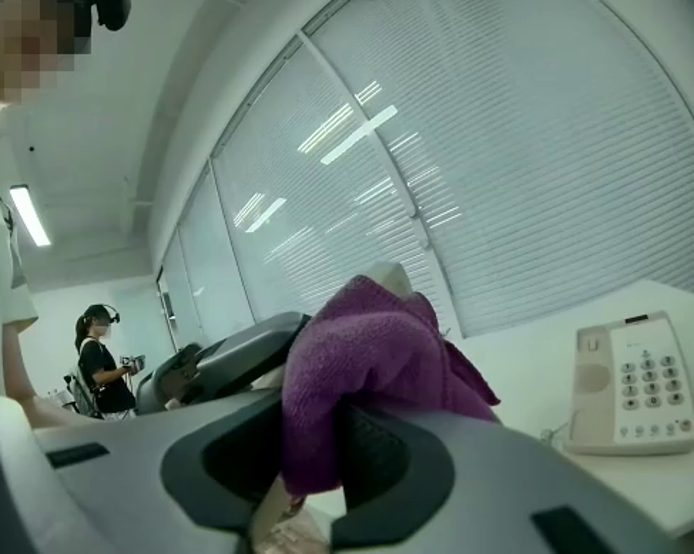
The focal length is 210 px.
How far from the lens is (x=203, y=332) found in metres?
1.83

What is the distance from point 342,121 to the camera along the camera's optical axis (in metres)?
0.77

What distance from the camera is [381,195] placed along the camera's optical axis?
0.75 metres

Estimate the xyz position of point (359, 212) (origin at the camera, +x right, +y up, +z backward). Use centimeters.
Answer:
(5.2, 24.2, -80.2)

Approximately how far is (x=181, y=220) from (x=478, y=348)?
258.2 centimetres

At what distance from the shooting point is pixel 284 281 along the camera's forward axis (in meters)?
1.07

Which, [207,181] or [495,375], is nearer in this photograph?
[495,375]

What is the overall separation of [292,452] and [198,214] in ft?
6.71

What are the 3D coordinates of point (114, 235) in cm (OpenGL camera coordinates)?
(-396.0, 74.3, -237.4)

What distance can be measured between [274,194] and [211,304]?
3.903 feet

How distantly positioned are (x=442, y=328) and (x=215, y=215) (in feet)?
5.25

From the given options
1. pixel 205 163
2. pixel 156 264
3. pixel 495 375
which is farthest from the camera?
pixel 156 264

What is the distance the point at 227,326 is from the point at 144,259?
114.22 inches

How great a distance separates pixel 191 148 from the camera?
1464 mm

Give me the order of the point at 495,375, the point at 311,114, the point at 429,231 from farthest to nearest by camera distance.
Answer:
1. the point at 311,114
2. the point at 429,231
3. the point at 495,375

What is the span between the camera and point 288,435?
0.09 meters

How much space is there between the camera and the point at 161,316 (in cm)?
277.0

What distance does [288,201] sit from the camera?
98.1cm

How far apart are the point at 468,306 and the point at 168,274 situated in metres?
3.23

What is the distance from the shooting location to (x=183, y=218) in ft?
5.89

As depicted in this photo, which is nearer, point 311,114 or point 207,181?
point 311,114

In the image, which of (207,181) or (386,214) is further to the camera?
(207,181)

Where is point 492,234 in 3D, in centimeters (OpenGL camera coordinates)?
(44.1, 12.6, -60.1)
